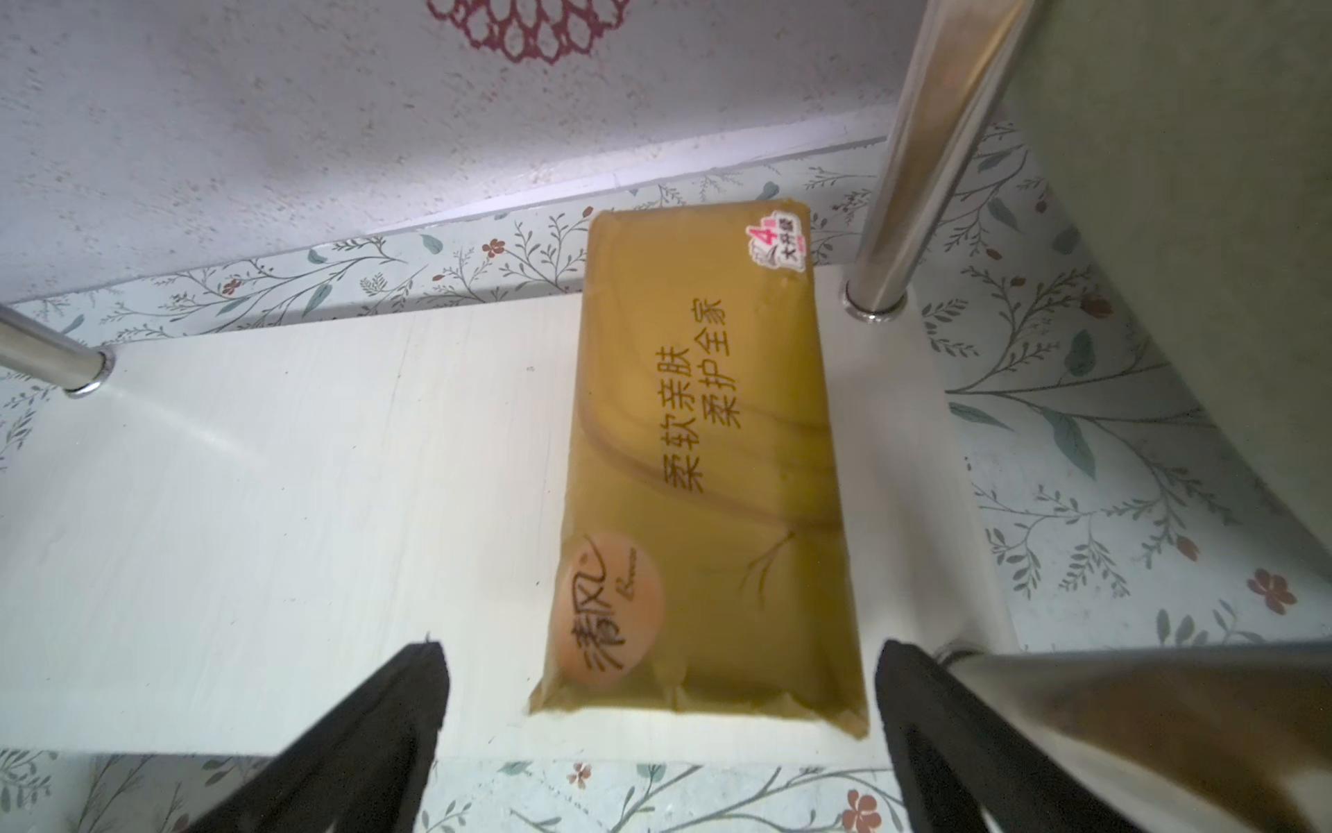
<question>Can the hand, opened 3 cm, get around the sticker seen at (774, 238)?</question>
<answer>Yes</answer>
